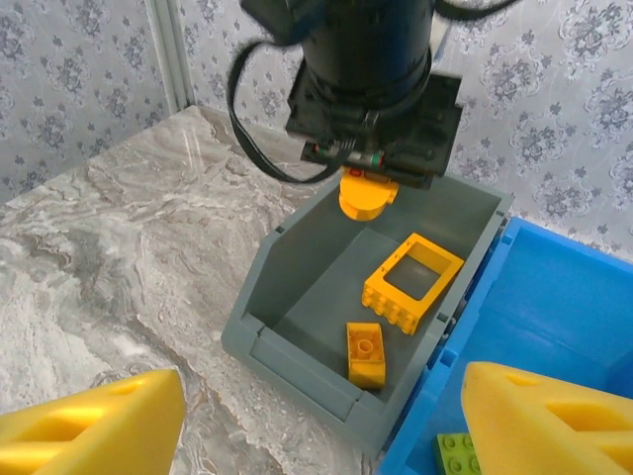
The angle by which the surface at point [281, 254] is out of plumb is 0 degrees.
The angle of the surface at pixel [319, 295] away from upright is 89 degrees.
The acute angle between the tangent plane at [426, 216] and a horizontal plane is 90 degrees.
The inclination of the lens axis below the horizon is 45 degrees.
